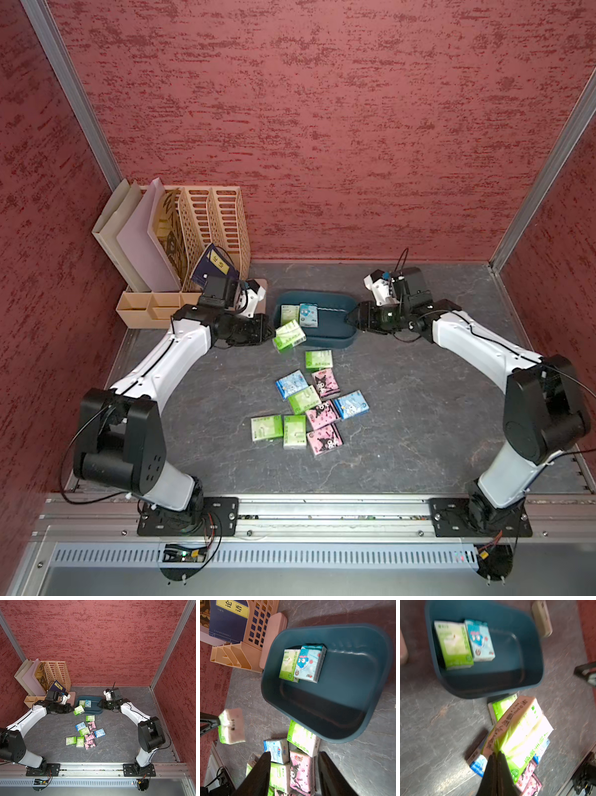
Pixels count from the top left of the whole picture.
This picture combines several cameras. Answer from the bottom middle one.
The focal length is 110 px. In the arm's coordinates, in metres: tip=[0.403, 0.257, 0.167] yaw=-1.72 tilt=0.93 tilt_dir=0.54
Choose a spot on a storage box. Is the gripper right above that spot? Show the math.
Storage box: pixel (375, 668)
Where the gripper would land: (330, 743)
Offset right in the picture ≈ 0.061 m
Offset up in the picture ≈ 0.111 m
Picture right, in the arm's axes = (cos(yaw), sin(yaw)) = (cos(-1.72), sin(-1.72)) = (-0.149, -0.989)
Picture up, in the arm's axes = (-sin(yaw), cos(yaw)) = (0.989, -0.149)
Move = offset right × picture right + offset up × picture up = 0.061 × (-0.149, -0.989) + 0.111 × (0.989, -0.149) = (0.101, -0.077) m
Target = tip + move = (0.403, 0.257) + (0.101, -0.077) = (0.504, 0.180) m
Distance to move = √(0.101² + (-0.077)²) = 0.127 m
Lined up (within 0.02 m)? 0.127 ≥ 0.02, so no
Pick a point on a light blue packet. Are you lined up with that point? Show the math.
Light blue packet: pixel (311, 662)
Where the gripper would land: (330, 743)
Offset right in the picture ≈ -0.045 m
Offset up in the picture ≈ 0.143 m
Picture right, in the arm's axes = (cos(yaw), sin(yaw)) = (cos(-1.72), sin(-1.72)) = (-0.149, -0.989)
Picture up, in the arm's axes = (-sin(yaw), cos(yaw)) = (0.989, -0.149)
Move = offset right × picture right + offset up × picture up = -0.045 × (-0.149, -0.989) + 0.143 × (0.989, -0.149) = (0.148, 0.023) m
Target = tip + move = (0.403, 0.257) + (0.148, 0.023) = (0.551, 0.280) m
Distance to move = √(0.148² + 0.023²) = 0.150 m
Lined up (within 0.02 m)? 0.150 ≥ 0.02, so no
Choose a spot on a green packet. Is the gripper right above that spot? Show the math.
Green packet: pixel (290, 665)
Where the gripper would land: (330, 743)
Offset right in the picture ≈ -0.103 m
Offset up in the picture ≈ 0.154 m
Picture right, in the arm's axes = (cos(yaw), sin(yaw)) = (cos(-1.72), sin(-1.72)) = (-0.149, -0.989)
Picture up, in the arm's axes = (-sin(yaw), cos(yaw)) = (0.989, -0.149)
Move = offset right × picture right + offset up × picture up = -0.103 × (-0.149, -0.989) + 0.154 × (0.989, -0.149) = (0.168, 0.079) m
Target = tip + move = (0.403, 0.257) + (0.168, 0.079) = (0.571, 0.336) m
Distance to move = √(0.168² + 0.079²) = 0.186 m
Lined up (within 0.02 m)? 0.186 ≥ 0.02, so no
